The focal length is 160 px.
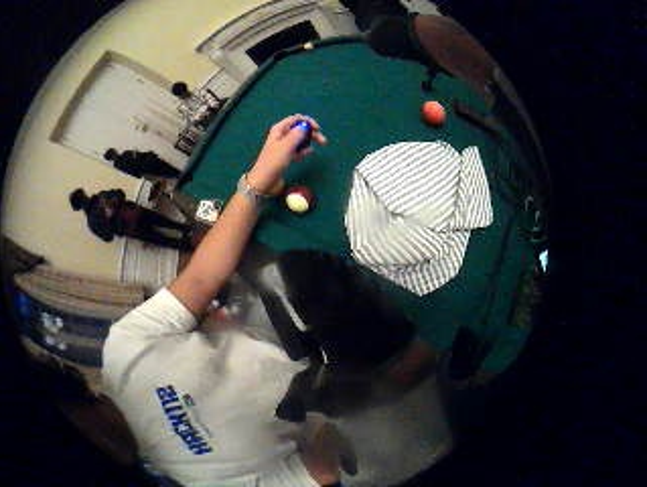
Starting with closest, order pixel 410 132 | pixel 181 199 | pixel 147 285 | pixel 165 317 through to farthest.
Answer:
pixel 165 317, pixel 410 132, pixel 181 199, pixel 147 285

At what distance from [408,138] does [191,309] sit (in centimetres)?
61.8

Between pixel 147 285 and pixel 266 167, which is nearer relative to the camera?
pixel 266 167

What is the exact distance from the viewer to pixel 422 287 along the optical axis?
243 millimetres

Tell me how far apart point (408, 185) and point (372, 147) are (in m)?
0.139

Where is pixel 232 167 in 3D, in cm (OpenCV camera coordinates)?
(-31.9, -27.9, 46.3)

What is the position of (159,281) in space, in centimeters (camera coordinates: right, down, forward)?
(-240.6, 64.4, 149.9)

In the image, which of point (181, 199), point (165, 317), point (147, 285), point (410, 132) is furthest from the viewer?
point (147, 285)

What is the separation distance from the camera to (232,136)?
525 mm

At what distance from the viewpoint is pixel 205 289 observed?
28.4 centimetres

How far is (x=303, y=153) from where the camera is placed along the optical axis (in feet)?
0.897

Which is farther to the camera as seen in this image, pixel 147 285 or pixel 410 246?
pixel 147 285

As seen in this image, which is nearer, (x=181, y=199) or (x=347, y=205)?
(x=347, y=205)

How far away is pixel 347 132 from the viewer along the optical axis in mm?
346

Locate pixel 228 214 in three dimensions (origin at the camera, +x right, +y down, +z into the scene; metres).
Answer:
(-0.185, -0.058, 0.268)

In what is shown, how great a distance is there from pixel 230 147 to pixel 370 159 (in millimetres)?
581

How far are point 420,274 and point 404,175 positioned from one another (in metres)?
0.171

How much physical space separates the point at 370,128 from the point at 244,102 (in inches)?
30.54

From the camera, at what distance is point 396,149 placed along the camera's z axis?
268 millimetres

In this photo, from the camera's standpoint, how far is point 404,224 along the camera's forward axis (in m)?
0.240

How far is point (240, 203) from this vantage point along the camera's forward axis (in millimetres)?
262

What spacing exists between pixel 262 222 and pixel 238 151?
0.384 metres

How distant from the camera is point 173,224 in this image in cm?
131.3
